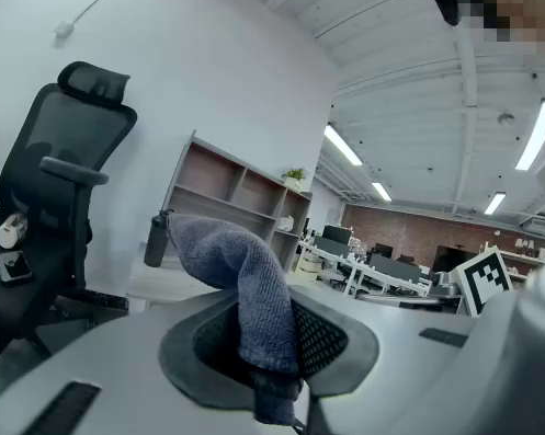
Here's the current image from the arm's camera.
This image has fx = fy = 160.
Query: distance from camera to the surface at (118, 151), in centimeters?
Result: 53.2 centimetres
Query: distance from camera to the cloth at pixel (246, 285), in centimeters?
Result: 8.6 centimetres
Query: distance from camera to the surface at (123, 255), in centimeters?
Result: 62.0 centimetres
